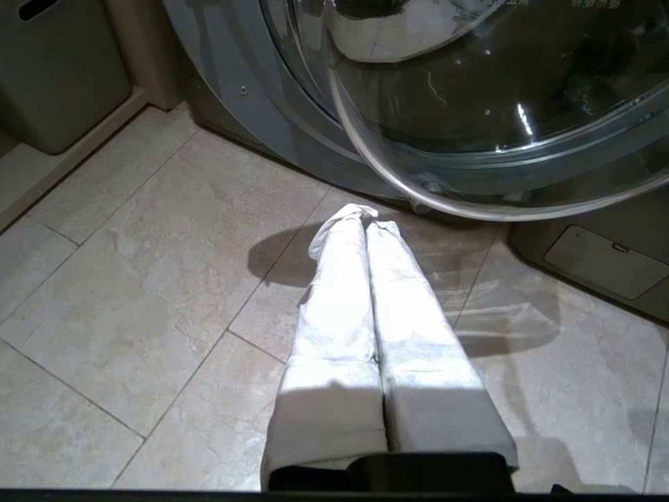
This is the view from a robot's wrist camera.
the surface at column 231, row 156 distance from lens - 99.0 cm.
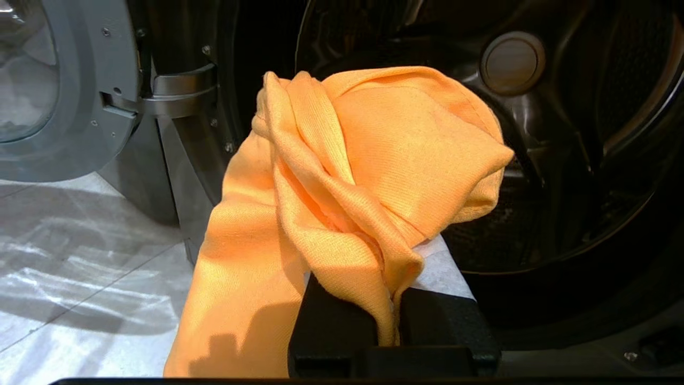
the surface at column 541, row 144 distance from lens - 71.6 cm.
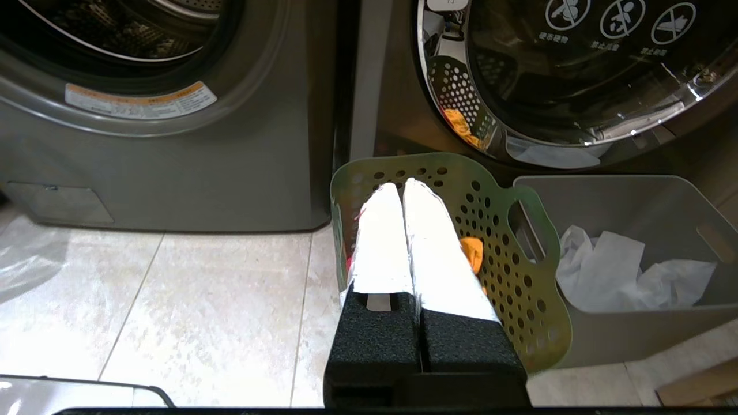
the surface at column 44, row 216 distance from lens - 80.2 cm.
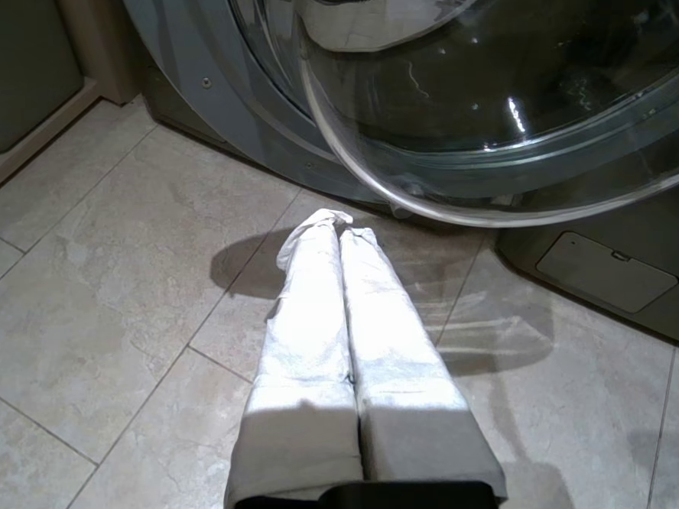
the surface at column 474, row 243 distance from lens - 92.9 cm.
